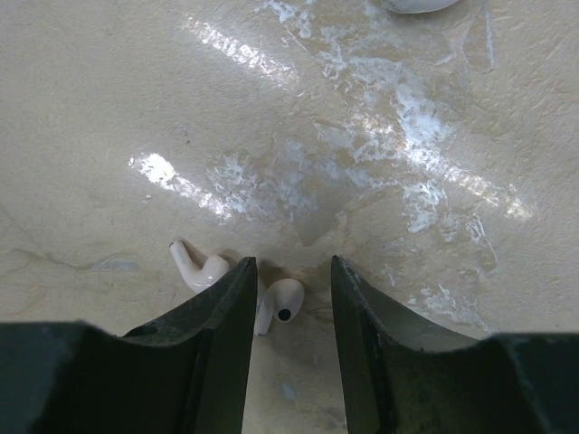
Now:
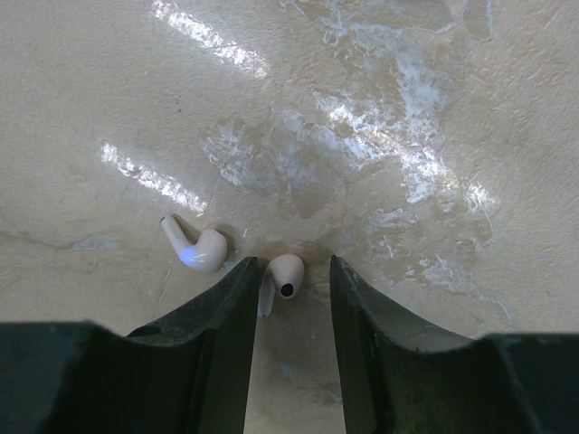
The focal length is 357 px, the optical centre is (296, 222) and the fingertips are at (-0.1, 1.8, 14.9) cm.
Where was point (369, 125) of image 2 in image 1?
[370, 155]
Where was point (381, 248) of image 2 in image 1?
[382, 276]
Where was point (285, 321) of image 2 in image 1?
[287, 344]
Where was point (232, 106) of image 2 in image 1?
[237, 137]
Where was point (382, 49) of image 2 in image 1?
[381, 81]
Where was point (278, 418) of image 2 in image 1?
out of view
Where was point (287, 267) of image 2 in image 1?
[288, 290]
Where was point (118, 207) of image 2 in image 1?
[132, 231]
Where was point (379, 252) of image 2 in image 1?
[380, 280]
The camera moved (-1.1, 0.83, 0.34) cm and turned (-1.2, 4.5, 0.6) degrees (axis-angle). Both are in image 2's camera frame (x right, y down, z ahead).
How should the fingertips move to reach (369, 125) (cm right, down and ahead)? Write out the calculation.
Match in image 1: (370, 155)
Lens distortion: small
Without the rotation = (370, 155) rotated by (1.2, -4.5, -0.6) degrees = (341, 148)
Parallax in x = 341 − 369 = -28 px
Pixels from centre = 341 − 296 = 45 px
Depth = (focal length × move right − pixels from centre × move ahead) ÷ parallax = (357 × (-1.1) − 45 × 0.34) ÷ (-28) = (-392.7 − 15.3) ÷ (-28) = -408 ÷ (-28) = 14.6 cm
Right of the camera = (x − centre x) × depth ÷ focal length = (369 − 296) × 14.6 ÷ 357 = 3.0 cm
Down from the camera = (y − centre y) × depth ÷ focal length = (125 − 222) × 14.6 ÷ 357 = -4.0 cm
Offset = (right, down, depth) − fingertips = (3.0, -4.0, 14.6) − (-0.1, 1.8, 14.9) = (3.1, -5.8, -0.3) cm
Between the fingers? no
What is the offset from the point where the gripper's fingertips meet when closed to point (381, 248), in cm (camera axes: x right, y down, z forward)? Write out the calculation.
Match in image 1: (382, 276)
Lens distortion: small
Without the rotation = (382, 276) rotated by (1.2, -4.5, -0.6) degrees = (353, 267)
Parallax in x = 353 − 381 = -28 px
Pixels from centre = 353 − 296 = 57 px
Depth = (focal length × move right − pixels from centre × move ahead) ÷ parallax = (357 × (-1.1) − 57 × 0.34) ÷ (-28) = (-392.7 − 19.38) ÷ (-28) = -412.08 ÷ (-28) = 14.7 cm
Right of the camera = (x − centre x) × depth ÷ focal length = (381 − 296) × 14.7 ÷ 357 = 3.5 cm
Down from the camera = (y − centre y) × depth ÷ focal length = (248 − 222) × 14.7 ÷ 357 = 1.1 cm
Offset = (right, down, depth) − fingertips = (3.5, 1.1, 14.7) − (-0.1, 1.8, 14.9) = (3.6, -0.7, -0.2) cm
Between the fingers? maybe
